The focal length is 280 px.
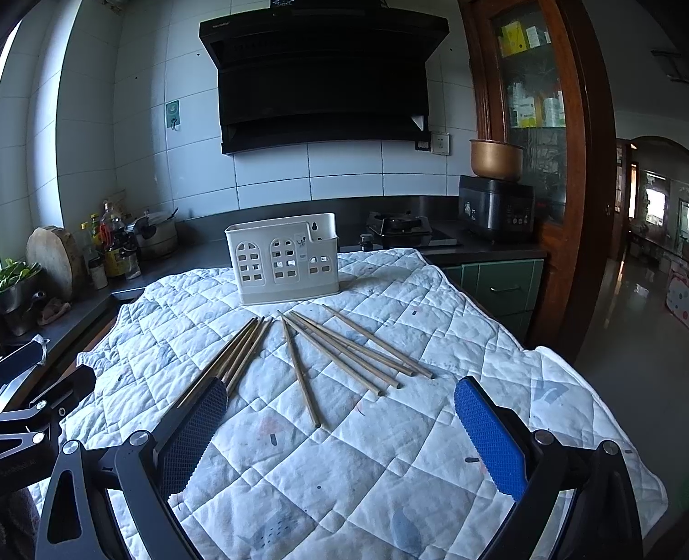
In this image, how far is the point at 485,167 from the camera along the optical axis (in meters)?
0.901

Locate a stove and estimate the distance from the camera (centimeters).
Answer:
(398, 227), 101.0 centimeters

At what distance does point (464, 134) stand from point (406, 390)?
1.360m

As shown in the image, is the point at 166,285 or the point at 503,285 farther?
the point at 503,285

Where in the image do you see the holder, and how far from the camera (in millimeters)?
(289,259), 486 millimeters

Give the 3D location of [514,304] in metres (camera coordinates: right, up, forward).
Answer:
(0.643, -0.082, 0.925)

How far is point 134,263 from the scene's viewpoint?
817 mm

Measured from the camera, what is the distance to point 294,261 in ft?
1.605

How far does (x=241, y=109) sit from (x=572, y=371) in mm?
1281

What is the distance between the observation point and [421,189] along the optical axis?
1.276 meters

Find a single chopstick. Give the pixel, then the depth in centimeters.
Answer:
[300,373], 31.8 centimeters

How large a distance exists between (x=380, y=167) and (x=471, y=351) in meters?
1.067

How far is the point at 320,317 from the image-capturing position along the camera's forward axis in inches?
17.79

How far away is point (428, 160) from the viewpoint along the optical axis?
122.5cm

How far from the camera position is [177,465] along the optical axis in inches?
2.31

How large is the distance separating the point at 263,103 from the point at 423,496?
125.6 cm

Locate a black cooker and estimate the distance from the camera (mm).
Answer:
[496,208], 875 mm

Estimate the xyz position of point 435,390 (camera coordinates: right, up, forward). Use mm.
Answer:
(102, -121, 283)

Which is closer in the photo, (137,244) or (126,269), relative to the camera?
(126,269)

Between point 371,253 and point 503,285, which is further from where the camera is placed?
point 503,285

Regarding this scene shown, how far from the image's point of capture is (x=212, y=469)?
0.624ft
